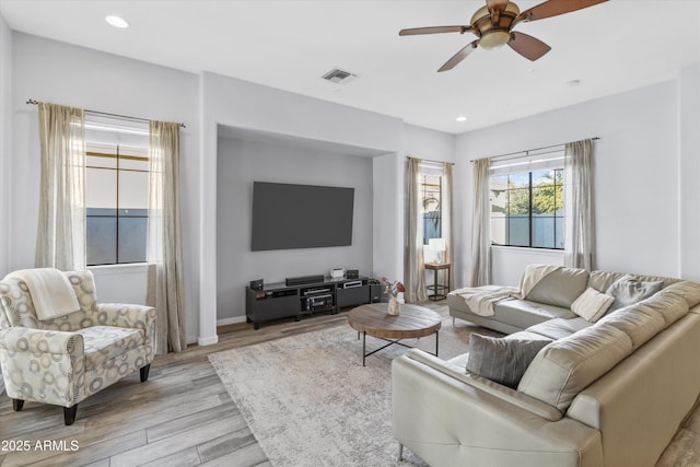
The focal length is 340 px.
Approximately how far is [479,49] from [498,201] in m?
3.32

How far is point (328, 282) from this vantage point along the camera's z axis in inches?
198

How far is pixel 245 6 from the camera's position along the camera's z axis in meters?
2.65

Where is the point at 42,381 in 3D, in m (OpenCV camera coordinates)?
(-2.11, 1.01, 2.31)

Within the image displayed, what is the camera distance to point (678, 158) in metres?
3.87

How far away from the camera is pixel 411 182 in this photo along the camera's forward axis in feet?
19.1

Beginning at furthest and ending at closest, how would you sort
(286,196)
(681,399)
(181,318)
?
(286,196) > (181,318) > (681,399)

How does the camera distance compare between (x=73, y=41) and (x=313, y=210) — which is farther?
(x=313, y=210)

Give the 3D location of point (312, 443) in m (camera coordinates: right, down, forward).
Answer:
(-0.24, 1.34, 2.15)

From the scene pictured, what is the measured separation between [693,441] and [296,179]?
4.77 meters

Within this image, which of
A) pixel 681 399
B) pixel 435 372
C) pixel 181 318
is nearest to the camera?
pixel 435 372

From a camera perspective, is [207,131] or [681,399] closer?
[681,399]

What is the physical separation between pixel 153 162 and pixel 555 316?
4.56 meters

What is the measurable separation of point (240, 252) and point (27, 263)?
216cm

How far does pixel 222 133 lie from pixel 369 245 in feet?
9.75

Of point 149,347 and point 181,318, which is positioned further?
point 181,318

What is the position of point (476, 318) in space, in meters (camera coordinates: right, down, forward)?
(1.57, 1.06, 4.17)

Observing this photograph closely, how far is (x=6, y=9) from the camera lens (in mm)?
2705

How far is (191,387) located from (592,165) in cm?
549

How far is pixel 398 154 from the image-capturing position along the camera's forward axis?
5480mm

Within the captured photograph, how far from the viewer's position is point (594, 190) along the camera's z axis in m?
4.62

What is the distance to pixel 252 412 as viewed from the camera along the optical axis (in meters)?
2.50

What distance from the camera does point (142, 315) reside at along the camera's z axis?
295 cm
